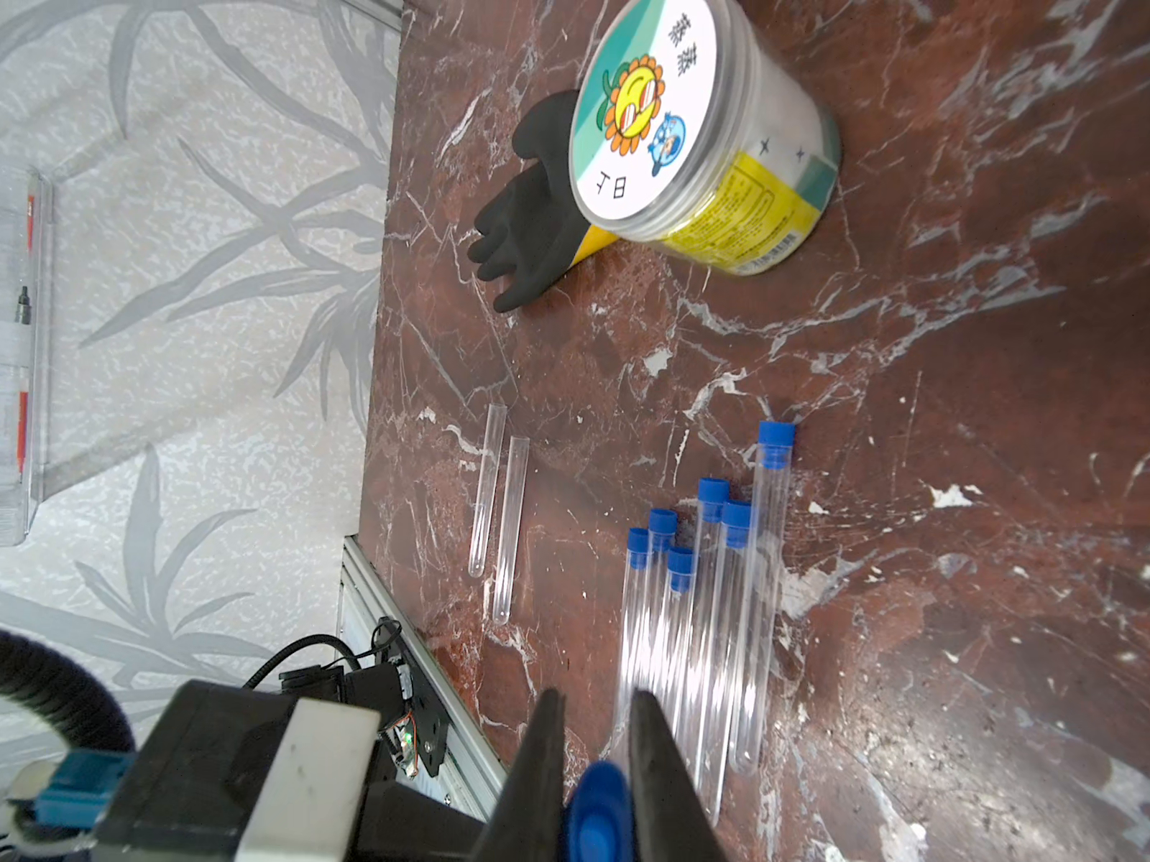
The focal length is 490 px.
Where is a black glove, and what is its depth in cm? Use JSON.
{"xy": [540, 238], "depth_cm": 34.8}
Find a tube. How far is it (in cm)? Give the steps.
Pixel: (775, 432)
Opposite edges: (742, 772), (778, 422)
Size in the image = sqrt((778 - 742)**2 + (772 - 422)**2) = 352 px
True size ~ 16.2 cm
Distance = focal length * true size / size in the image = 490 * 16.2 / 352 = 22.6 cm
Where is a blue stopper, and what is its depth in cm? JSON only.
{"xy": [602, 809], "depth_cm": 7.4}
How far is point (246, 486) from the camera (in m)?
0.694
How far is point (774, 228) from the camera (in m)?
0.207
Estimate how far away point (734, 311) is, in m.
0.250
